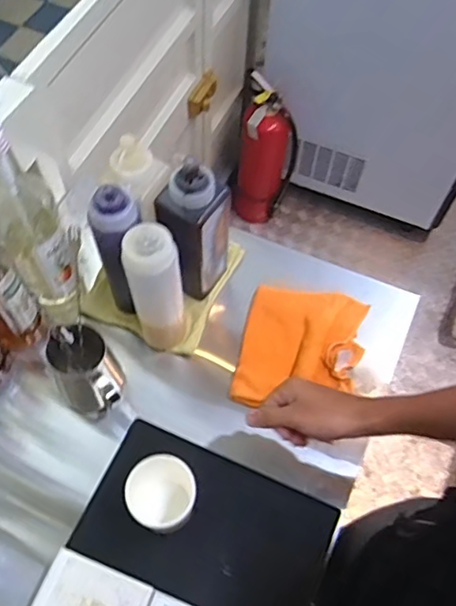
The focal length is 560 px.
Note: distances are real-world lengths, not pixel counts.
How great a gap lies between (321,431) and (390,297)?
0.373m

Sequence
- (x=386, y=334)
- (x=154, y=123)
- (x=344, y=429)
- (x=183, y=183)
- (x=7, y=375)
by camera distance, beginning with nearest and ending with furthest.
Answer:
(x=344, y=429) → (x=183, y=183) → (x=7, y=375) → (x=386, y=334) → (x=154, y=123)

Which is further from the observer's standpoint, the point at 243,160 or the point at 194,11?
the point at 243,160

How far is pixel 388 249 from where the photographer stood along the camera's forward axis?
73.92 inches

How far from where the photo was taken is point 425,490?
4.849ft

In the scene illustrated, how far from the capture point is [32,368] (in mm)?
896

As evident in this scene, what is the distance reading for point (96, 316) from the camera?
0.846 metres

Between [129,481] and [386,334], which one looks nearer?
[129,481]

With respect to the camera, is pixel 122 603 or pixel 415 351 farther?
pixel 415 351

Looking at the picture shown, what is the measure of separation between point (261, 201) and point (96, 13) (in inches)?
32.07

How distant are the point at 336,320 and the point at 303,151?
3.366ft

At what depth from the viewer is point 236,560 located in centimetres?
68.3

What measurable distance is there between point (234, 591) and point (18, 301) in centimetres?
45.8

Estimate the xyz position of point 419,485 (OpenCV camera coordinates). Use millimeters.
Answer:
(510, 489, 1484)

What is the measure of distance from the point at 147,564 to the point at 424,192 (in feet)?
4.758

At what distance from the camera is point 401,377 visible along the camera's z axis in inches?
65.59

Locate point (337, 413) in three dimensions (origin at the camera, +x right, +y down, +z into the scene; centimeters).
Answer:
(11.3, 11.6, 58.2)

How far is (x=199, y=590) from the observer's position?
0.663 meters

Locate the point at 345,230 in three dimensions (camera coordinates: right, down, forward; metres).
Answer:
(0.396, -0.243, 1.927)

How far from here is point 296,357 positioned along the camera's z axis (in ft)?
2.607

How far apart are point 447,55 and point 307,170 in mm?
499

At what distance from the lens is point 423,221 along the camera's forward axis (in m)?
1.787

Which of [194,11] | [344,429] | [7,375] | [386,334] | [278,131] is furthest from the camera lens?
[278,131]
